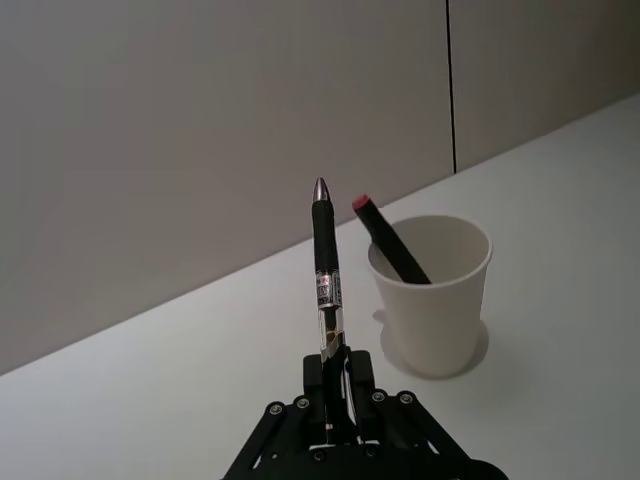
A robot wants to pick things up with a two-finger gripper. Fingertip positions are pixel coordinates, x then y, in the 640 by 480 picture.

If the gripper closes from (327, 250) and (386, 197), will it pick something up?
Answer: No

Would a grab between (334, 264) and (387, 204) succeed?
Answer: No

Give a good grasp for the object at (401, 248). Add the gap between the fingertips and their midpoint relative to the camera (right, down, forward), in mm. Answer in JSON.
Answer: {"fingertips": [[354, 269], [407, 207]], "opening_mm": 89, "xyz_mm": [47, 1, 298]}

